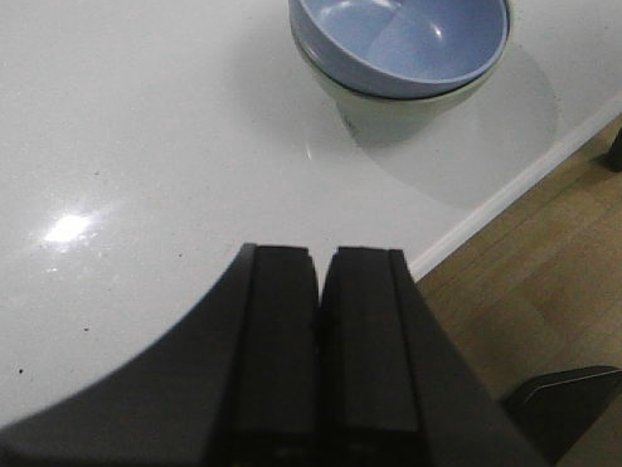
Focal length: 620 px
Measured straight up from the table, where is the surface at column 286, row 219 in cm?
It's 0.0 cm up.

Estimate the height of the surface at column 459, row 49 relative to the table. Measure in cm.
It's 2.5 cm up.

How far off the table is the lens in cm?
The camera is at 34.2 cm.

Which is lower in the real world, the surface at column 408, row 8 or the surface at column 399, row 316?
It's the surface at column 408, row 8.

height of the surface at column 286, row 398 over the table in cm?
Its height is 26.2 cm.

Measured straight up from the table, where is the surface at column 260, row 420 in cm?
It's 26.5 cm up.

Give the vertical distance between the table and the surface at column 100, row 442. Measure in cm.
It's 27.5 cm up.

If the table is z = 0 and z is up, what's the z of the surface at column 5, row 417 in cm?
It's 0.0 cm up.

